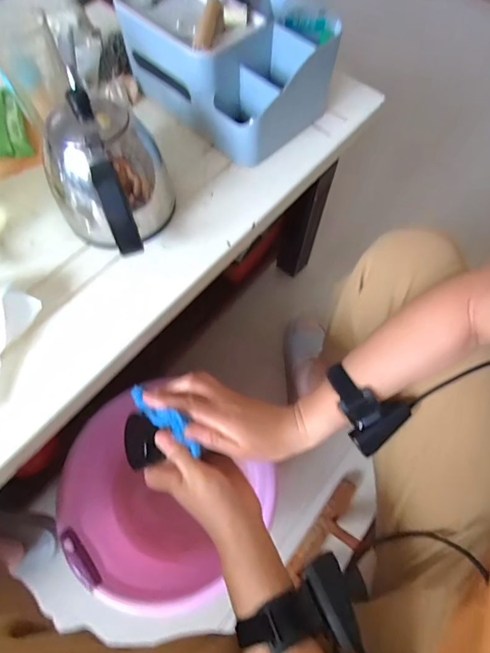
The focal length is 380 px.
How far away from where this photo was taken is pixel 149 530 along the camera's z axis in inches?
30.83

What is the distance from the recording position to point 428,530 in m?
0.39

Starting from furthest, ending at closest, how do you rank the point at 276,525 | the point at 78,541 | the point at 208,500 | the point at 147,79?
1. the point at 276,525
2. the point at 78,541
3. the point at 147,79
4. the point at 208,500

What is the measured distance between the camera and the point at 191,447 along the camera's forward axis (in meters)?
0.38

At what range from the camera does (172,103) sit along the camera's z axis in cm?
51.1

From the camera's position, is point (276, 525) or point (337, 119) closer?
point (337, 119)

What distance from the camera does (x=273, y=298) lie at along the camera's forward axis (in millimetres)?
1035

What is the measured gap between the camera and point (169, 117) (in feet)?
1.76

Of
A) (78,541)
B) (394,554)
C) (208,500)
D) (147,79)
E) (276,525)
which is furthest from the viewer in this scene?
(276,525)

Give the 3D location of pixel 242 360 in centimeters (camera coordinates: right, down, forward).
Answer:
(-0.6, 9.4, 106.2)

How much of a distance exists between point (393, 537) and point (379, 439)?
0.381 feet

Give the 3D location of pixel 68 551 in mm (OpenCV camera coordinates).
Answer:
(-274, 349, 599)

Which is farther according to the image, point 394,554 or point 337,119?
point 337,119

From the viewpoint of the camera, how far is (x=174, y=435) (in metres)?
0.38

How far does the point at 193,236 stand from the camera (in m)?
0.48

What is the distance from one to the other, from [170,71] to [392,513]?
585 millimetres

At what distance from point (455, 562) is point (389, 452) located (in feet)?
0.36

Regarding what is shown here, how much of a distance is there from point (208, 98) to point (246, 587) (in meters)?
0.52

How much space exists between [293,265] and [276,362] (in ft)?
0.93

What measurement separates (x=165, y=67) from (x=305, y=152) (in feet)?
0.71

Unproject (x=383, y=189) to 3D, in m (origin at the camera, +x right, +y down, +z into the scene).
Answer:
(0.582, -0.575, 1.545)

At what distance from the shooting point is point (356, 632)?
326 mm
